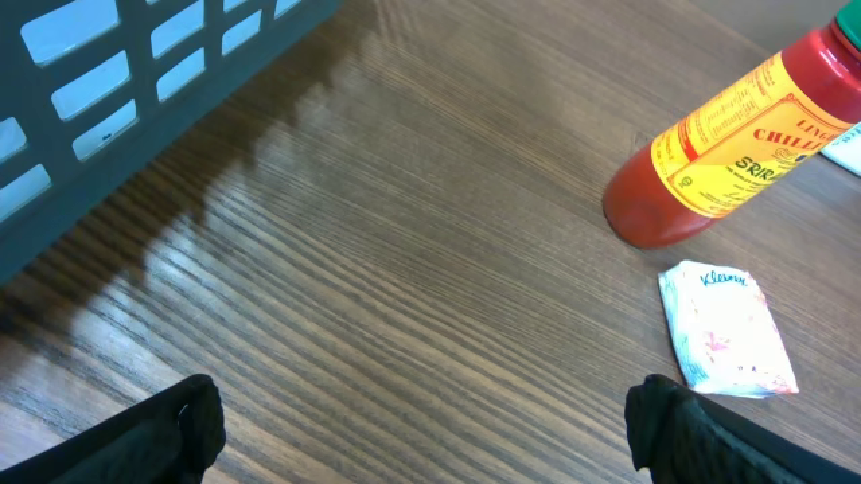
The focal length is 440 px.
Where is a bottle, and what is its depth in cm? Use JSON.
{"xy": [778, 114], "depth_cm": 19.4}
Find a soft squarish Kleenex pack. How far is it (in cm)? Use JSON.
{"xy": [733, 360], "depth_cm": 23.1}
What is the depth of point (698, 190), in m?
0.23
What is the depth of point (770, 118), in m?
0.20
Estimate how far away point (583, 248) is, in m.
0.27
